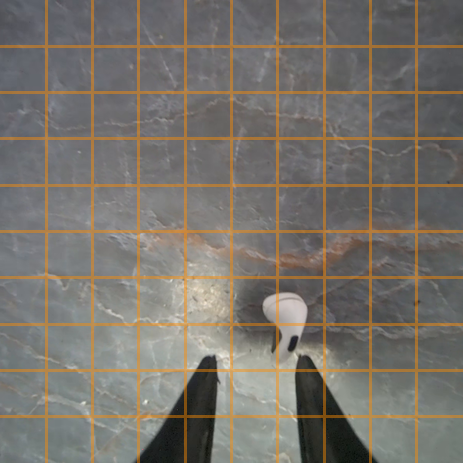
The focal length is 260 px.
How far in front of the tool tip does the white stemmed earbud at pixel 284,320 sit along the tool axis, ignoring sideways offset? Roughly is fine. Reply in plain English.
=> 2 centimeters forward.
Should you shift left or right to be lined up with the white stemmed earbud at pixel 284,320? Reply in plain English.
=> For the white stemmed earbud at pixel 284,320, it's right.
